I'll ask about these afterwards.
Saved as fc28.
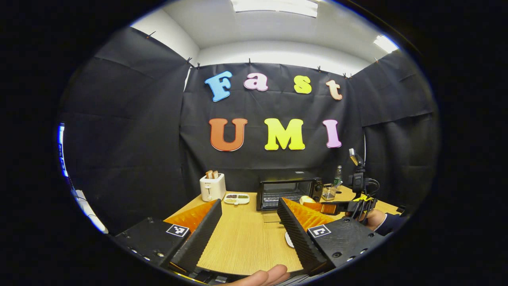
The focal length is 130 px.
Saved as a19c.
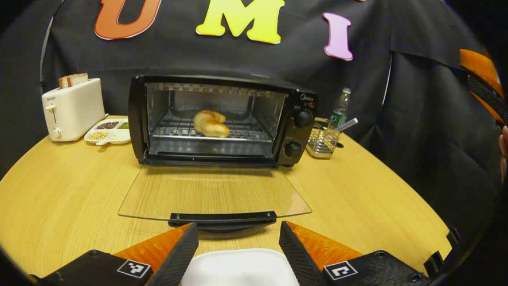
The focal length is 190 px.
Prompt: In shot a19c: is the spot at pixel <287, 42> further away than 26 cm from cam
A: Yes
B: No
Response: A

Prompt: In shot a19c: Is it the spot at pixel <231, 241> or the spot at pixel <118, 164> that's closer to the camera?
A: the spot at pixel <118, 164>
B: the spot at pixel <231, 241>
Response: B

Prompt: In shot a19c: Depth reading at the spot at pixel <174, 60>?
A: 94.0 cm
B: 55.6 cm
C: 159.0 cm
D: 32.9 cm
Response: B

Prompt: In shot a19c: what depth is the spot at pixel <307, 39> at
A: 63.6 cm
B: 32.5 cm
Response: A

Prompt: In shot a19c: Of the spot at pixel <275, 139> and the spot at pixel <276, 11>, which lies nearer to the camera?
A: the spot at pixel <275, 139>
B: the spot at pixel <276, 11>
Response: A

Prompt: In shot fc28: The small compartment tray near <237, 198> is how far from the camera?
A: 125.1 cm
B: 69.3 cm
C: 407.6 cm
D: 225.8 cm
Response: B

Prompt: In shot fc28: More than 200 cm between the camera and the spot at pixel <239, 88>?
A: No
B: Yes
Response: A

